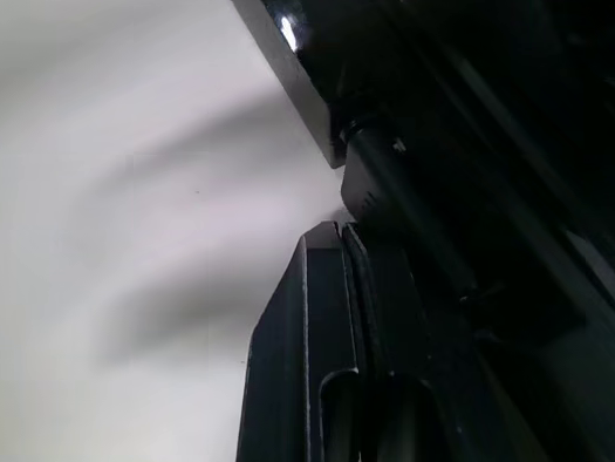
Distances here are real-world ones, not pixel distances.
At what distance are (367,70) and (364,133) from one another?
12mm

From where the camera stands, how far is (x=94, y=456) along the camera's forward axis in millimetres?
93

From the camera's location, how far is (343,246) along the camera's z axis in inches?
3.19

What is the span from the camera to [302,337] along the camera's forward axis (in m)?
0.06

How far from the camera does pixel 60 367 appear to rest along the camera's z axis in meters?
0.10

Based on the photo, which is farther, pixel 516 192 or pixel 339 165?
pixel 339 165

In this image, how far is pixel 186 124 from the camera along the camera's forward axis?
0.380ft

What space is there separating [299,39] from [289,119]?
1.07 inches

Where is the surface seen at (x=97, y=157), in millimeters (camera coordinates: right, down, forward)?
(-54, -19, 115)

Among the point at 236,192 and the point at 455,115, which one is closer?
the point at 455,115

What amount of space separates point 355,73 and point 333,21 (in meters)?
0.01

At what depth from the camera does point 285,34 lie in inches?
3.48

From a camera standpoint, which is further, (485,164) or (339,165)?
(339,165)

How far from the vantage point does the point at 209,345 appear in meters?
0.10

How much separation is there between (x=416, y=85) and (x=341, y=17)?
0.066 ft

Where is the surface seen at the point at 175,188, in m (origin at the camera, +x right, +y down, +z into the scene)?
(-0.032, -0.010, 0.111)

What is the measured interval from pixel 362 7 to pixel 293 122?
0.109ft

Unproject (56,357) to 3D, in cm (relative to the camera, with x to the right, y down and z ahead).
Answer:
(-5.5, 2.8, 9.9)

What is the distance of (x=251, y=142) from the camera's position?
0.11 m

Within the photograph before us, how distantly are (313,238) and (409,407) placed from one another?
1.29 inches

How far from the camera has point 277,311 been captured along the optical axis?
2.62 inches
